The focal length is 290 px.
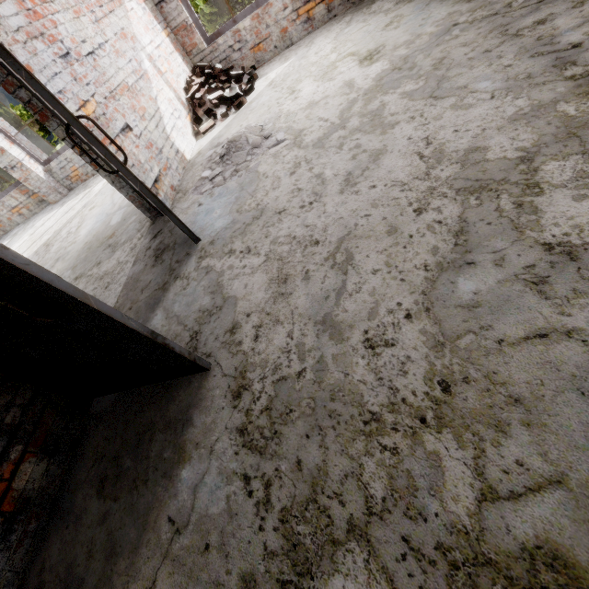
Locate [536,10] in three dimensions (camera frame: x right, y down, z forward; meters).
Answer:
(2.02, -2.37, 2.46)

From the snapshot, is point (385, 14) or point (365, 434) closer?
point (365, 434)

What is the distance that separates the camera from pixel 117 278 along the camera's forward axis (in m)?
3.41

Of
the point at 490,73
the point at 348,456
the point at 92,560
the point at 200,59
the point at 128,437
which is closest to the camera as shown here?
the point at 348,456

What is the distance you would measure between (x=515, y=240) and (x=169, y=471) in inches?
87.0

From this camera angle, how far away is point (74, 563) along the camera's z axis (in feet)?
5.32

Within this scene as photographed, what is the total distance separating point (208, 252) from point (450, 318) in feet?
7.01

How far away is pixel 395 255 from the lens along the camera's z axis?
1.75m

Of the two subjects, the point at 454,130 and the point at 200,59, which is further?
the point at 200,59

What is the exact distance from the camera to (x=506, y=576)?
2.95 feet

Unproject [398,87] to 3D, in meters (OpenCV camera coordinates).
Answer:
(1.00, -1.97, 2.81)

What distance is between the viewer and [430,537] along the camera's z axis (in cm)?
102

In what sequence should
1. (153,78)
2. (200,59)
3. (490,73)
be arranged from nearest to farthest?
(490,73) → (153,78) → (200,59)

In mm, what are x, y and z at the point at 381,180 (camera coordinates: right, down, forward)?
(645, -843, 2186)

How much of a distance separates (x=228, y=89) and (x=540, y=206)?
538cm

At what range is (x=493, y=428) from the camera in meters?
1.11

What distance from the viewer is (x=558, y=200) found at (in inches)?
58.1

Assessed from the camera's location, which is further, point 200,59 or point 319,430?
point 200,59

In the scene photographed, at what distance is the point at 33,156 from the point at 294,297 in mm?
8894

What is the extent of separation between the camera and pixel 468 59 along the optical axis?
253 centimetres

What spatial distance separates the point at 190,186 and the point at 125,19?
2629 millimetres

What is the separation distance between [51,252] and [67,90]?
343 centimetres

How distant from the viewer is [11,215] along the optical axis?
27.6 feet
